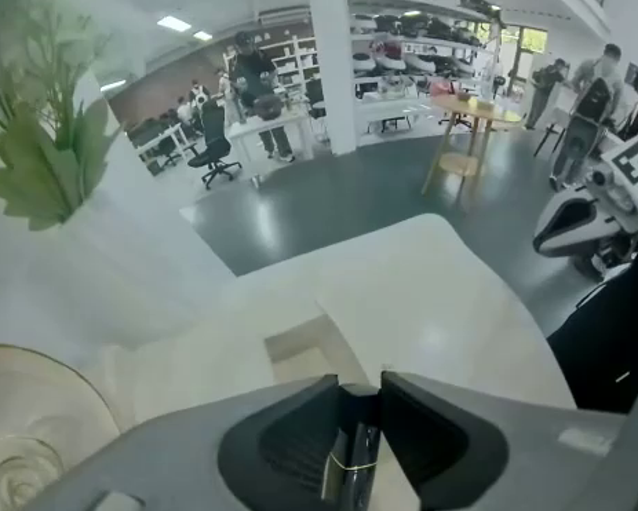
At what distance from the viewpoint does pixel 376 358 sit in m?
0.200

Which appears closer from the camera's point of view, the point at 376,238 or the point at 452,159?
the point at 376,238

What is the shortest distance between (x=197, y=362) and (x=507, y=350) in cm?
31.5

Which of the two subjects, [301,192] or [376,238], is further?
[301,192]

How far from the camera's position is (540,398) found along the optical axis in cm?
11.6

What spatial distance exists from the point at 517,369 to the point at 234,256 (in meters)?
1.922

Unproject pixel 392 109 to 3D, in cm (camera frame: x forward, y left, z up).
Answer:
(255.4, -94.2, 210.8)

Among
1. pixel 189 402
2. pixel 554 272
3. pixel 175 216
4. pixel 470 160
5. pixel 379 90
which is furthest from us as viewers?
pixel 379 90

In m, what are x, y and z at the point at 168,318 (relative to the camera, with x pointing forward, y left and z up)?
(0.188, 0.152, -0.059)

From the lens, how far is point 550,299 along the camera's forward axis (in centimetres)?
84.4

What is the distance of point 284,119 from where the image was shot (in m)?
2.144

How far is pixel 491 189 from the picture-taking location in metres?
1.602

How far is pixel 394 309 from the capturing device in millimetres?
232

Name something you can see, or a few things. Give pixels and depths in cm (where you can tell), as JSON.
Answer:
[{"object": "slim dark makeup tube", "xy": [354, 464]}, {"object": "drawer", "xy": [295, 340], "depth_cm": 18.8}]

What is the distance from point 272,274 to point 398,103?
3320mm

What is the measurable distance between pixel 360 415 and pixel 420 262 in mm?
226

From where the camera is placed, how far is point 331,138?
2.393 m

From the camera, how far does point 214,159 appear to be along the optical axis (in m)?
2.901
